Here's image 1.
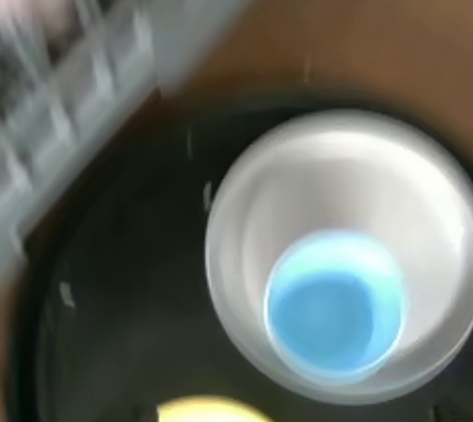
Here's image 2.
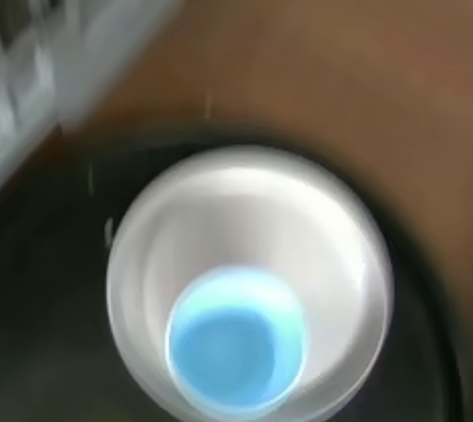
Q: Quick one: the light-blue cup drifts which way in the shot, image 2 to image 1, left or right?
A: Right.
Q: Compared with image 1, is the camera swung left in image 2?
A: No.
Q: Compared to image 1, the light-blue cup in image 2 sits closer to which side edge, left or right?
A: Left.
